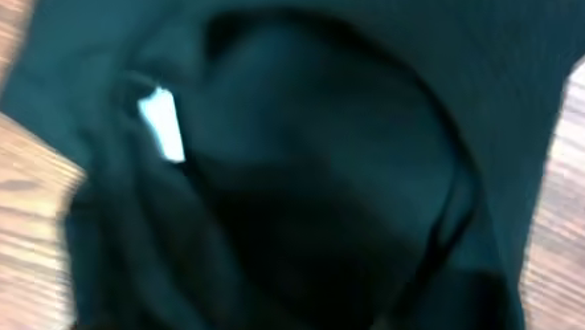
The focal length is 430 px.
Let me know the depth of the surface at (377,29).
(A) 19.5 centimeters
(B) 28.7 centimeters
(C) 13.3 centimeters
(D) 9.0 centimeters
A
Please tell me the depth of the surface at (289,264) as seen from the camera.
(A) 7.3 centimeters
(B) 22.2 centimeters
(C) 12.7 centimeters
B
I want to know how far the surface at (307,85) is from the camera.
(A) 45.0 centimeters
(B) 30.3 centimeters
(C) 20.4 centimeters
C
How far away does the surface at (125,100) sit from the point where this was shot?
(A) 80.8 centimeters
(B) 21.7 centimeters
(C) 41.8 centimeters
B
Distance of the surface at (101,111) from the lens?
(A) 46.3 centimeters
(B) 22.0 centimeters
B
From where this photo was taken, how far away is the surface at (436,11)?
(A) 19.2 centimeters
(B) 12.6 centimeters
A
